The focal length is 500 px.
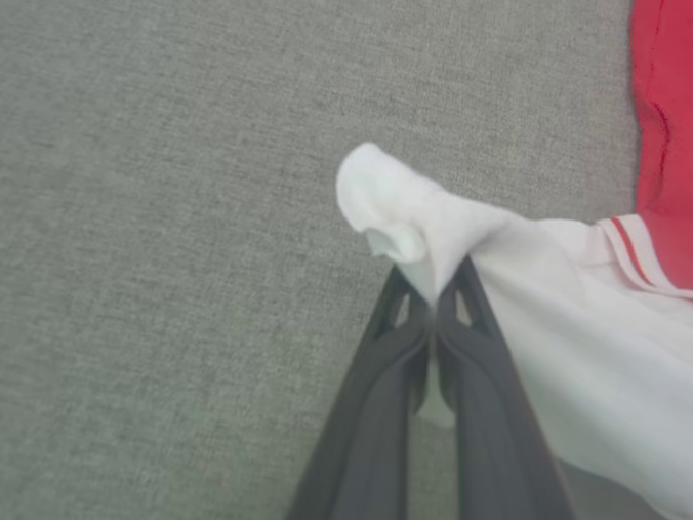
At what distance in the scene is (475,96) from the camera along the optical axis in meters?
0.192

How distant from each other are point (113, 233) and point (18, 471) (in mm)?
68

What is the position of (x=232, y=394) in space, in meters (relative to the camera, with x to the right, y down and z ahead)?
(-0.031, 0.038, 0.155)

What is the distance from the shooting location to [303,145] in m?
0.182

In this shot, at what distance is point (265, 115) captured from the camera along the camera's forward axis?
18.6 centimetres

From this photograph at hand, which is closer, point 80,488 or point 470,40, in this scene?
point 80,488

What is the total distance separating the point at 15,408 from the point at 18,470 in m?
0.016

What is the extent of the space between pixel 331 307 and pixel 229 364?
33 millimetres

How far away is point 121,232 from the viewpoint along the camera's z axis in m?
0.171

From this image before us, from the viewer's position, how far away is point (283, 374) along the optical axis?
0.156 m

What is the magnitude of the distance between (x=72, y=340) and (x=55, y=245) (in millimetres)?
30

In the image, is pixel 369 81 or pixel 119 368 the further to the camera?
pixel 369 81

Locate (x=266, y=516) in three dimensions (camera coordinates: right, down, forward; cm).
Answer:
(-2.1, 6.8, 14.6)

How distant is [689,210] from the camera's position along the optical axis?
0.544 feet

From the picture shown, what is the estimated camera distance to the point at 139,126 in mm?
184

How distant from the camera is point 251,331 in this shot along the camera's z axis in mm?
160

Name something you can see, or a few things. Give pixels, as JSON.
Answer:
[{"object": "white sleeve", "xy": [617, 354]}]
